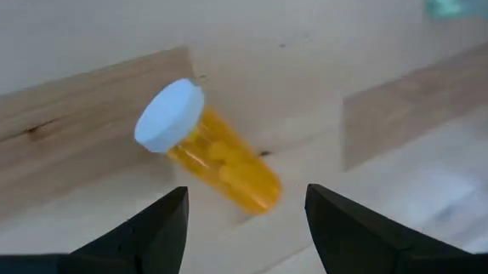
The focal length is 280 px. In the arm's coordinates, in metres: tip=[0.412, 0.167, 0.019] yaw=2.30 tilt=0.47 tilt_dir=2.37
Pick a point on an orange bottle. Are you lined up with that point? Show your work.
Orange bottle: at (211, 160)
Where the gripper would land: (246, 196)
Error right in the picture ≈ -0.015 m
Error up in the picture ≈ 0.018 m
Picture right, in the arm's axes = (cos(yaw), sin(yaw)) = (cos(2.30), sin(2.30)) = (-0.666, 0.746)
Picture up, in the arm's axes = (-sin(yaw), cos(yaw)) = (-0.746, -0.666)
Move = error right * picture right + error up * picture up = -0.015 * (-0.666, 0.746) + 0.018 * (-0.746, -0.666) = (-0.003, -0.023) m
Goal = tip + move = (0.412, 0.167) + (-0.003, -0.023) = (0.409, 0.144) m
Distance to move = sqrt((-0.003)^2 + (-0.023)^2) = 0.023 m
Lined up (within 0.02 m)? 0.023 >= 0.02, so no
